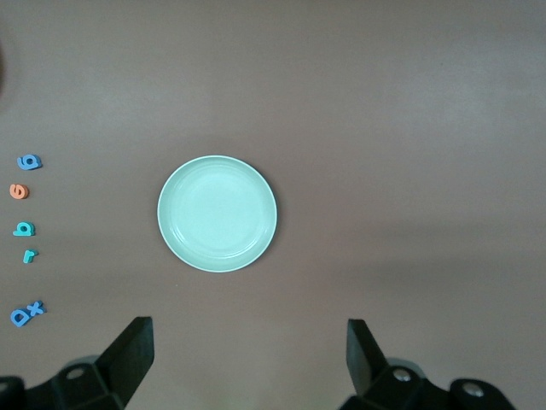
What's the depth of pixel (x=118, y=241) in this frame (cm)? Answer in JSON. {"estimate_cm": 58.6}
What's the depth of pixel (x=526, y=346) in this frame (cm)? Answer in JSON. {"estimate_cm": 60.8}
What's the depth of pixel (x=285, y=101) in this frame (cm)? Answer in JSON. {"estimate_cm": 54.3}
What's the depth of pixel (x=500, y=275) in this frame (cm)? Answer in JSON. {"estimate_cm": 58.7}
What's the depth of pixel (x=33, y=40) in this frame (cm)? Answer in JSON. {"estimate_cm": 53.1}
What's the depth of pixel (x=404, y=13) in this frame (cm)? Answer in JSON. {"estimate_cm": 51.9}
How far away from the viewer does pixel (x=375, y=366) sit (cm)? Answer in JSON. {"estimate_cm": 11.3}
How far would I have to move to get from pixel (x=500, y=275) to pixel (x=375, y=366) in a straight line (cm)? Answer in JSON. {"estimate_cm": 60.5}
